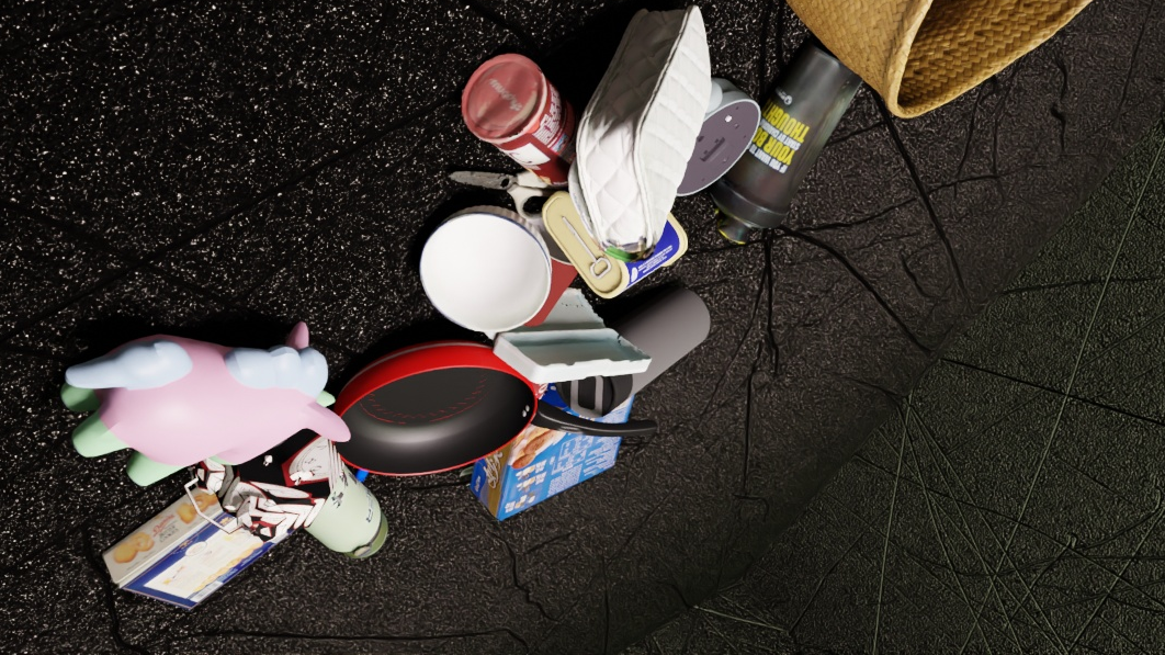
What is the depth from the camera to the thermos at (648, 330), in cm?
120.2
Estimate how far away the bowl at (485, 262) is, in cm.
90.9
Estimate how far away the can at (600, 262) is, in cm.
95.2
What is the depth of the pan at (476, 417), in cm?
105.3
